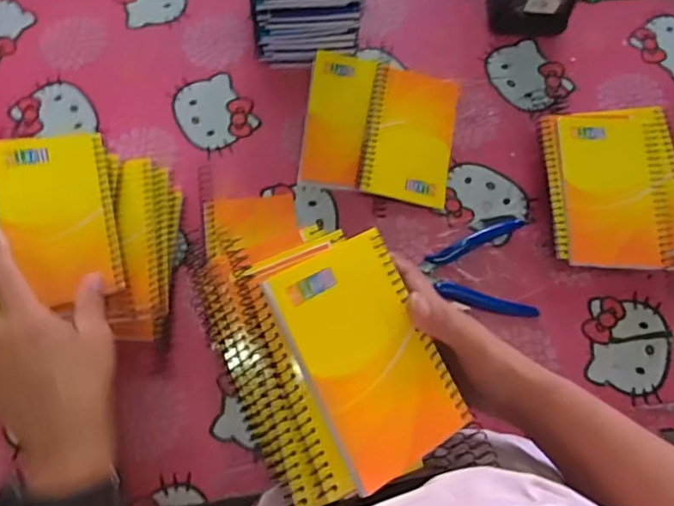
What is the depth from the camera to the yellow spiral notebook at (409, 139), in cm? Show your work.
Edges: (420, 72), (401, 201)
Real size parallel to the image plane ≈ 12.5 cm
Size in pixels = √((420 − 401)² + (201 − 72)²) = 130 px
Focal length ≈ 540 px
Distance = focal length × real size ÷ size in pixels = 540 × 12.5 ÷ 130 = 51.9 cm
